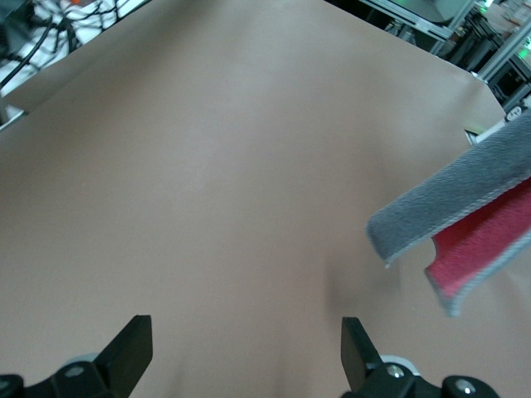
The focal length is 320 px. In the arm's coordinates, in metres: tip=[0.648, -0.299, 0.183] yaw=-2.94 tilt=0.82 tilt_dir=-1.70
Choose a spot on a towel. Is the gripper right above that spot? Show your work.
Towel: at (467, 207)
Going straight down, the gripper lands at: (193, 387)
Gap right in the picture ≈ 0.185 m
Gap up in the picture ≈ 0.108 m
Picture right, in the arm's axes = (cos(yaw), sin(yaw)) = (cos(-2.94), sin(-2.94)) = (-0.980, -0.200)
Picture up, in the arm's axes = (-sin(yaw), cos(yaw)) = (0.200, -0.980)
Move = gap right × picture right + gap up × picture up = 0.185 × (-0.980, -0.200) + 0.108 × (0.200, -0.980) = (-0.160, -0.143) m
Target = tip + move = (0.648, -0.299) + (-0.160, -0.143) = (0.488, -0.442) m
Distance to move = √((-0.160)² + (-0.143)²) = 0.215 m
Lined up (within 0.02 m)? 0.215 ≥ 0.02, so no
